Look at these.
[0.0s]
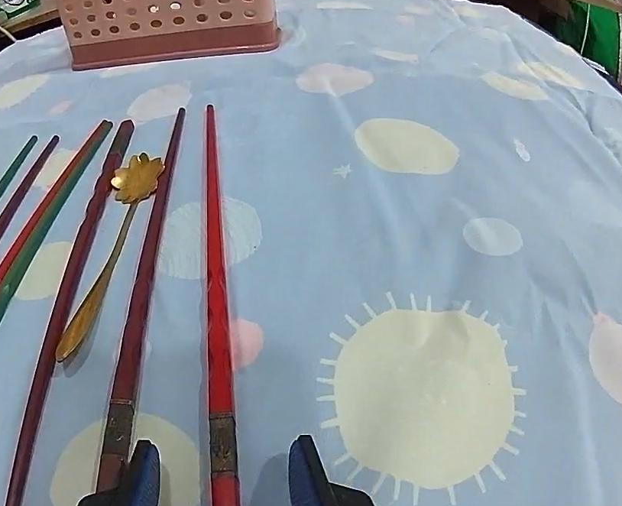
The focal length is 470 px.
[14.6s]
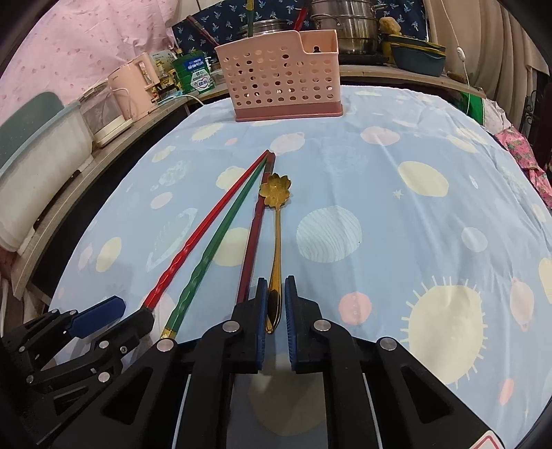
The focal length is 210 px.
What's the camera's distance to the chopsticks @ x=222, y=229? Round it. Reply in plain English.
About 17 cm.
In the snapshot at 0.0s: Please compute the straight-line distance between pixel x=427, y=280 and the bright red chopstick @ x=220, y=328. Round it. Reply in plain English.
roughly 8 cm
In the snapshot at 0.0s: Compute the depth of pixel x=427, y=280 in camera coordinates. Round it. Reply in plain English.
I'd estimate 17 cm.
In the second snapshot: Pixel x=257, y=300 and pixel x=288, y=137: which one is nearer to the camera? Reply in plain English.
It looks like pixel x=257, y=300 is nearer.
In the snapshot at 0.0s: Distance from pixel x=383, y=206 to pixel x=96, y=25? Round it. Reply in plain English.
31 cm or so.
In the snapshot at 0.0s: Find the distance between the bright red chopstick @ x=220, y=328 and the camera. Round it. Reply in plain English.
It's about 15 cm away.
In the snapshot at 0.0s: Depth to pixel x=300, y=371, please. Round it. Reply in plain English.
Approximately 14 cm.
